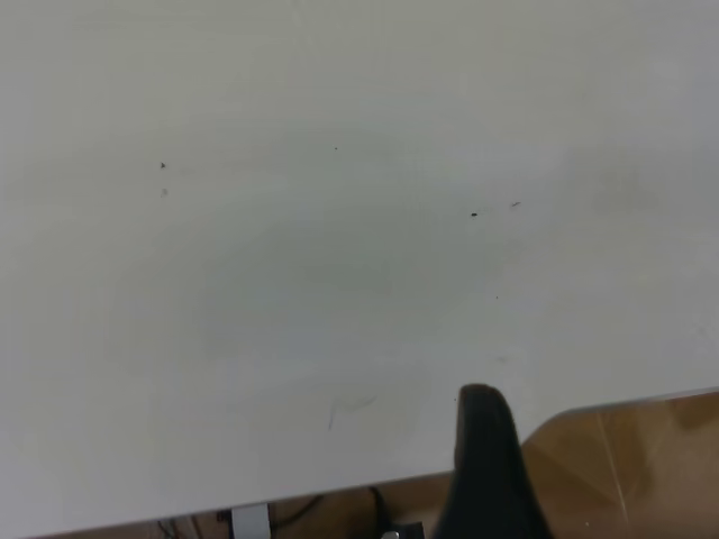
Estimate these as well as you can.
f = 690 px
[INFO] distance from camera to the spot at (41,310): 0.43 m
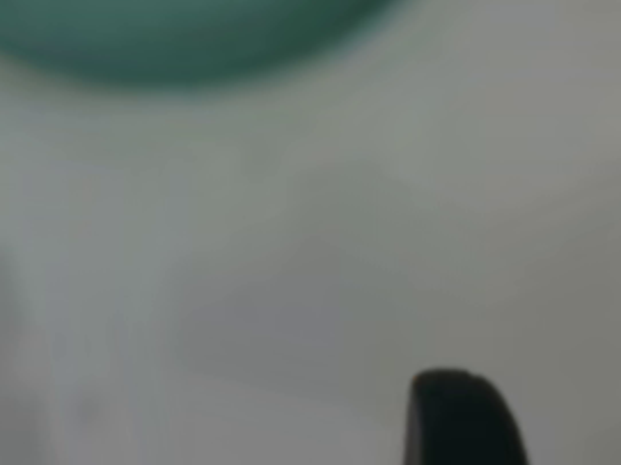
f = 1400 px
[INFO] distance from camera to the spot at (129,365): 0.33 m
